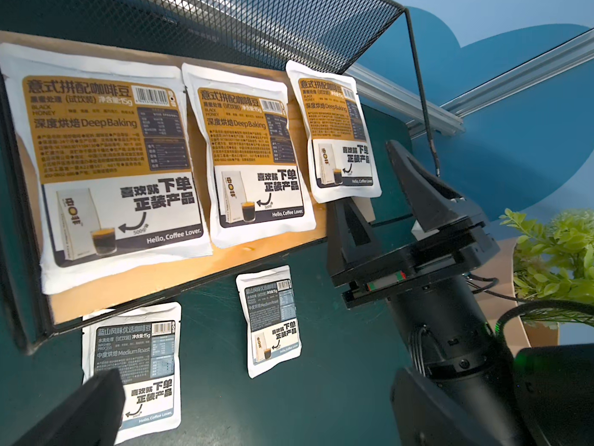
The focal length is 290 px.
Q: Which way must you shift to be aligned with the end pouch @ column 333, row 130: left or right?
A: right
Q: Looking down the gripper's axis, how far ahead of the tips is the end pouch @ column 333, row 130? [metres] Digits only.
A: 0.206
